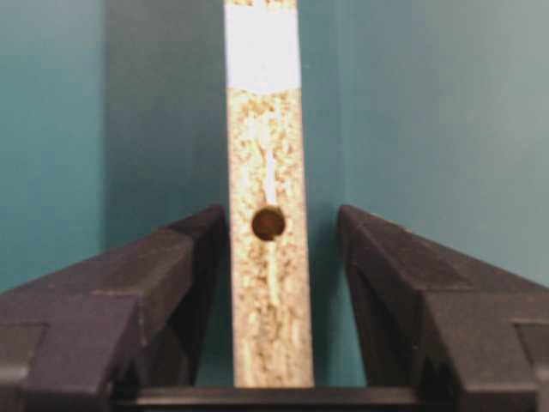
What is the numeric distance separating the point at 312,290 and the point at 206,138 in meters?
0.054

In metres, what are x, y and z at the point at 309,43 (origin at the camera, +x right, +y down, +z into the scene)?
(0.013, -0.047, 0.163)

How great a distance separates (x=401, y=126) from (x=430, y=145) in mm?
10

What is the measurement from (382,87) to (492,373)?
4.32 inches

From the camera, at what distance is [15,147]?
160mm

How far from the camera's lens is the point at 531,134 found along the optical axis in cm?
16.1

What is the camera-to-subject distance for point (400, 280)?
0.093 m

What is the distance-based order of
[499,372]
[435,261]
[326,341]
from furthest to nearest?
[326,341]
[435,261]
[499,372]

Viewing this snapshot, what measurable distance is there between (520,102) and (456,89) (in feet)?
0.063

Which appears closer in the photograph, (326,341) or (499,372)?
(499,372)

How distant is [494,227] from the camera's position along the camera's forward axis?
15.9 cm

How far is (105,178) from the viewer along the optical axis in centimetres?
16.0

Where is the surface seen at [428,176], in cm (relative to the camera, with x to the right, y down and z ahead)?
(4.8, -0.8, 16.0)

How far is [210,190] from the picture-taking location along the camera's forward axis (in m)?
0.160

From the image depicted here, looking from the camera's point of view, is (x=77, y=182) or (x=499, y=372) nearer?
(x=499, y=372)

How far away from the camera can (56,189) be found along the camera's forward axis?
0.159 m

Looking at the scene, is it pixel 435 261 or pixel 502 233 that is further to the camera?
pixel 502 233

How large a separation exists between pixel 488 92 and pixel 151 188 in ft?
0.340

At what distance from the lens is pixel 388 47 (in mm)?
163

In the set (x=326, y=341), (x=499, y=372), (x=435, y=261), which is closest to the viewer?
(x=499, y=372)

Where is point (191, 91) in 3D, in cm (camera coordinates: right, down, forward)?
(-2.2, -3.3, 16.2)

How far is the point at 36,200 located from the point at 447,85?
126 mm

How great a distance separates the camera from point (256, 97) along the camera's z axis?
0.121 m
